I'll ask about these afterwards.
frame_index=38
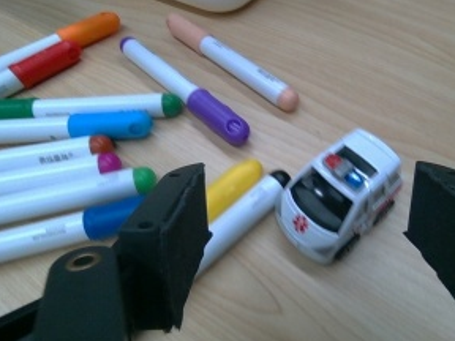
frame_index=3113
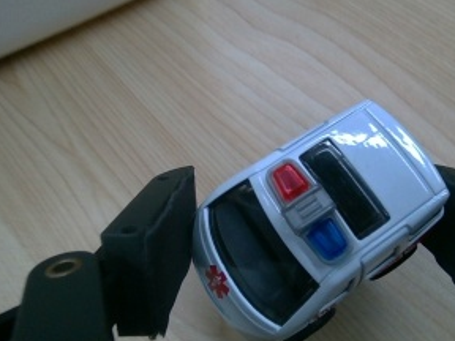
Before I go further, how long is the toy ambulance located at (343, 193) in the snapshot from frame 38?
I make the toy ambulance located at (343, 193) in the snapshot from frame 38 about 0.064 metres.

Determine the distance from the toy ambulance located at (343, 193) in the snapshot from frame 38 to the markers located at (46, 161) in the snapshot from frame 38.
That's roughly 0.162 metres.

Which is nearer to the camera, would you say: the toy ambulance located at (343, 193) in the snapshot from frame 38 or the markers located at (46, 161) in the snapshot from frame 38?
The toy ambulance is nearer the lens.

